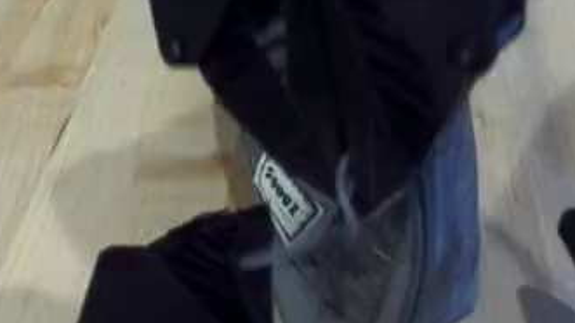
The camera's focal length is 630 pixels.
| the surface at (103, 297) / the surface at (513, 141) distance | 22 cm. |
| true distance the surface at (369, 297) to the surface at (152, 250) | 8 cm. |
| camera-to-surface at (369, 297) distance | 21 cm. |
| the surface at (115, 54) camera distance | 36 cm. |
